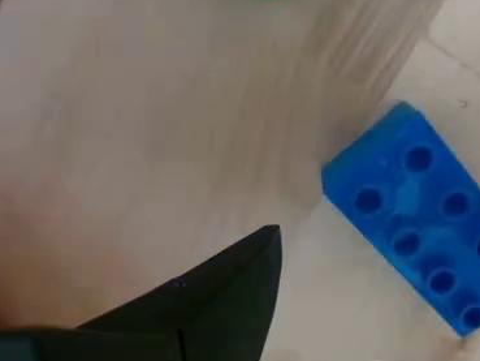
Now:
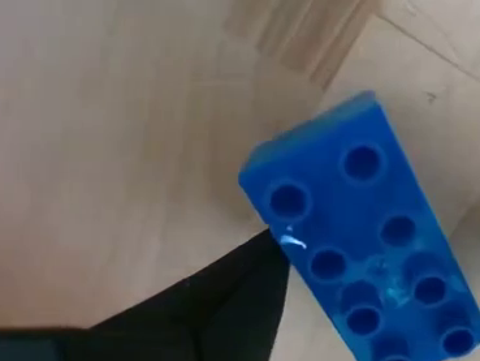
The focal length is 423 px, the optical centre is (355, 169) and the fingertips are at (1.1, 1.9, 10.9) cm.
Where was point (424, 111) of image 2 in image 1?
[459, 115]
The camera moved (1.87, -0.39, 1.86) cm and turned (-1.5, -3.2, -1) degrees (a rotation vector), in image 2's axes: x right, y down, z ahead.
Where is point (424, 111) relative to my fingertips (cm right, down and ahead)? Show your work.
In image 1: (459, 115)
Lens distortion: small
Corrected for the turn = (459, 115) rotated by (1.5, 3.2, 1) degrees = (486, 105)
Shift in x = 486 − 424 = 62 px
Pixels from centre = 486 − 355 = 131 px
Depth = (focal length × move right − pixels from centre × move ahead) ÷ shift = (423 × 1.87 − 131 × 1.86) ÷ 62 = (791.01 − 243.66) ÷ 62 = 547.35 ÷ 62 = 8.8 cm
Right of the camera = (x − centre x) × depth ÷ focal length = (424 − 355) × 8.8 ÷ 423 = 1.4 cm
Down from the camera = (y − centre y) × depth ÷ focal length = (111 − 169) × 8.8 ÷ 423 = -1.2 cm
From the fingertips = (right, down, depth) − fingertips = (1.4, -1.2, 8.8) − (1.1, 1.9, 10.9) = (0.3, -3.1, -2.1) cm
Between the fingers? no
